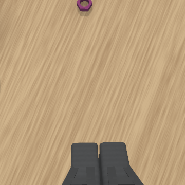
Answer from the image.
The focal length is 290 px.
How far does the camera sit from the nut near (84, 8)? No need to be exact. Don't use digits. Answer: Thirteen inches.
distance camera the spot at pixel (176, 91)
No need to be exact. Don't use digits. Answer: Thirteen inches.
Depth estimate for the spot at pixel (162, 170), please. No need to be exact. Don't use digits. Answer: Thirteen inches.
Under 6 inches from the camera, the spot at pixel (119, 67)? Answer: No.
